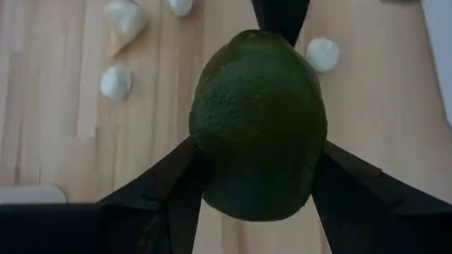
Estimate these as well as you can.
(1) The green fruit width?
Solution: Approx. 4.6 cm.
(2) What is the maximum extent of the green fruit?
Solution: Approx. 6.5 cm.
(3) Compute the depth of the green fruit in camera coordinates.
Solution: Approx. 8.7 cm.
